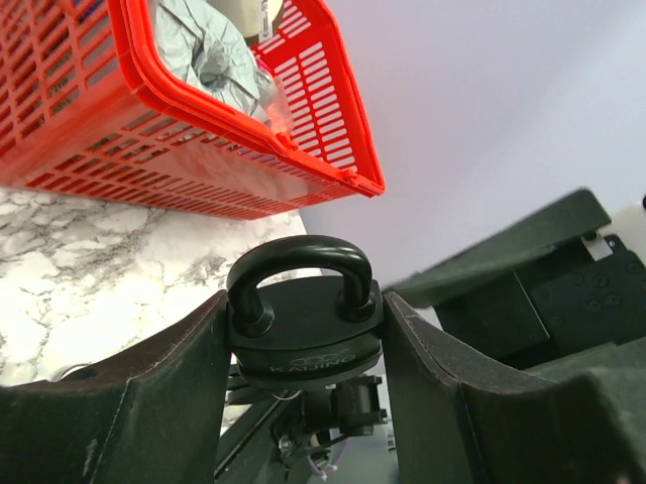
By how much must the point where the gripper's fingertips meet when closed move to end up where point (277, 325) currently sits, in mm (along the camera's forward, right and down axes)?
(-26, -9, 6)

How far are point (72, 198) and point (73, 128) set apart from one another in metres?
0.163

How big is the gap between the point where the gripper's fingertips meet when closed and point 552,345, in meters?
0.113

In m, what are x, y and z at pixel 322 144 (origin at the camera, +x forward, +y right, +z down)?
(0.644, -0.005, -0.166)

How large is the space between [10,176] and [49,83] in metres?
0.103

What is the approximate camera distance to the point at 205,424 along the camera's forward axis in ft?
0.342

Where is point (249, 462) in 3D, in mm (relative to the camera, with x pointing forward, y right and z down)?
(524, -102, 288)

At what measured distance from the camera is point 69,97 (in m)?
0.280

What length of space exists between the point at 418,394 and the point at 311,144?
1.989 feet

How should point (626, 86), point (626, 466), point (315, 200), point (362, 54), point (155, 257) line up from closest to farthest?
point (626, 466) → point (155, 257) → point (315, 200) → point (626, 86) → point (362, 54)

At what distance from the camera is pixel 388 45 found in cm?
78.7

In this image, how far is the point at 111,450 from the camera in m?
0.062

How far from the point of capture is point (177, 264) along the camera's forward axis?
516 millimetres

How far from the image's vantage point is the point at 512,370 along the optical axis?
0.236ft

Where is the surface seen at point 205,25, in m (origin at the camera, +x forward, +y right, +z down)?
(0.294, -0.090, -0.166)

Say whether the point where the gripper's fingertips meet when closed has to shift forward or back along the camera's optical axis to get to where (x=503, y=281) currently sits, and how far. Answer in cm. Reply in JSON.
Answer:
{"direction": "forward", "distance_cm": 3.6}

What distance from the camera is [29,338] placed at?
341 millimetres

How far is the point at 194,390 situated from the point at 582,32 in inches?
32.99

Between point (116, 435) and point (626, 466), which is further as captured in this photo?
point (116, 435)

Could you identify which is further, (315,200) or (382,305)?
(315,200)

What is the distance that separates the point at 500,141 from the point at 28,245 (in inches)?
29.09

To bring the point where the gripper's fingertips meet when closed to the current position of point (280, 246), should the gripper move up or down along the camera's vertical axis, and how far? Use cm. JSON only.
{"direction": "up", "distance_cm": 1.9}

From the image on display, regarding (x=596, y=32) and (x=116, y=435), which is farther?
(x=596, y=32)

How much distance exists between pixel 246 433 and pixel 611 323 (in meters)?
0.489

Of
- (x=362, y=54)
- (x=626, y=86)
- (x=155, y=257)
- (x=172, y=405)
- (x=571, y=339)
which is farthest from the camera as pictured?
(x=362, y=54)

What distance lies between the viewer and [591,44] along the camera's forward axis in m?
0.662

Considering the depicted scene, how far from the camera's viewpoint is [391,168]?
2.711 feet
